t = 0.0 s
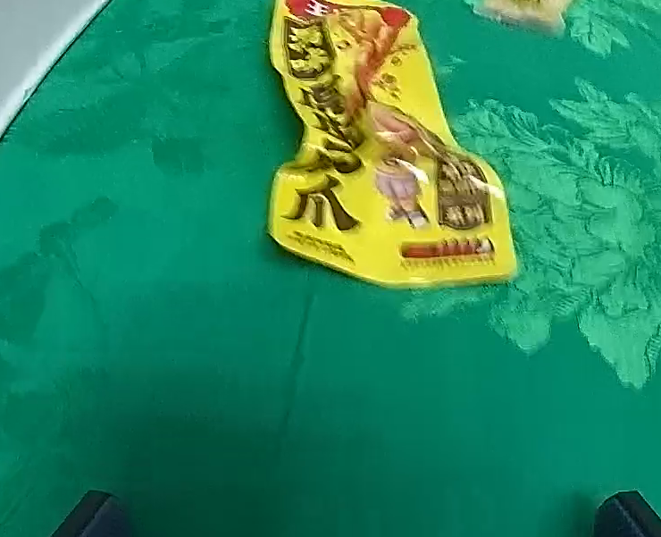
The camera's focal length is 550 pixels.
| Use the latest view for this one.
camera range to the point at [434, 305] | 0.148 m |
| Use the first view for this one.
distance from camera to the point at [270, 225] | 0.159 m |
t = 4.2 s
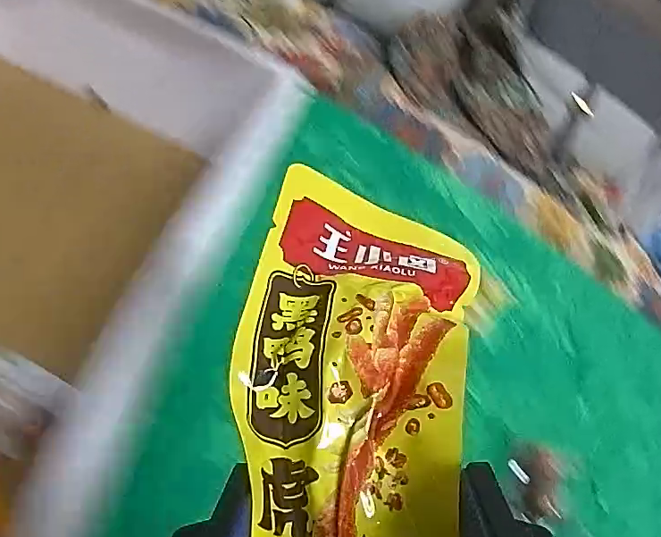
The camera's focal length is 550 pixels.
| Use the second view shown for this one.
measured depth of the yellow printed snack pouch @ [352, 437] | 0.115 m |
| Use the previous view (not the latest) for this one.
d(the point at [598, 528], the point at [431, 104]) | 0.146 m |
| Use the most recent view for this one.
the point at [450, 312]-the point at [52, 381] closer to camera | the point at [450, 312] |
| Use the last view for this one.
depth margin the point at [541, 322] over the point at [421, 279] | 0.439 m |
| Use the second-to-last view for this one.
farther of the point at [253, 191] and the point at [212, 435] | the point at [253, 191] |
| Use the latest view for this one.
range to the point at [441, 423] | 0.121 m |
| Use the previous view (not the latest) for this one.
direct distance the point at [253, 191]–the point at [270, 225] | 0.023 m |
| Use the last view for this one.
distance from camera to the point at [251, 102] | 0.427 m |
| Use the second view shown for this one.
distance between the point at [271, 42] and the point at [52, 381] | 0.834 m |
